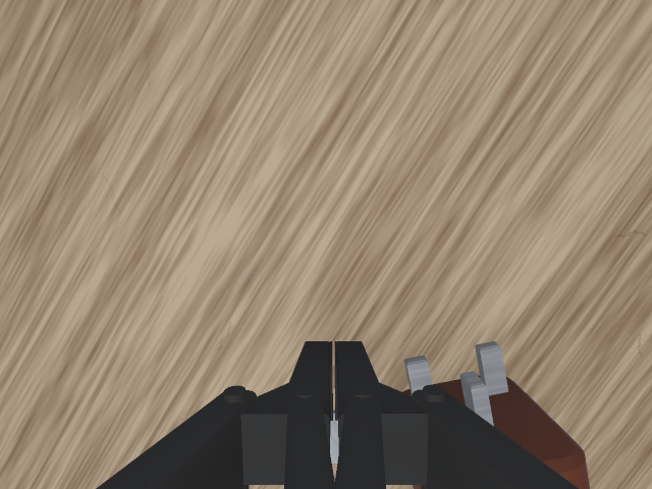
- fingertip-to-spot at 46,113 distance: 12.1 centimetres
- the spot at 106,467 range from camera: 13.3 centimetres
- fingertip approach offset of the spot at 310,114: 0.8 centimetres
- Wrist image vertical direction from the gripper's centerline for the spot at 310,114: up
